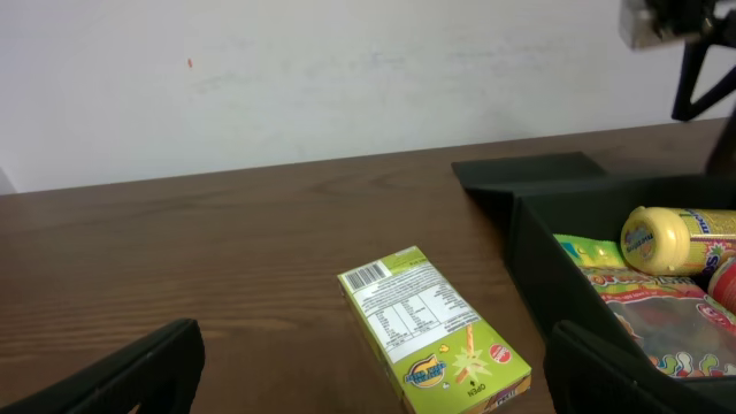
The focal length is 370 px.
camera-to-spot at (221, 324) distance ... 12.9 inches
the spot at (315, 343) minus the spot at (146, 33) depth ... -8.0 inches
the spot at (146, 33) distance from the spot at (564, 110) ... 24.9 inches
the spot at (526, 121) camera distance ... 23.9 inches
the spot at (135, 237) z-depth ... 18.3 inches
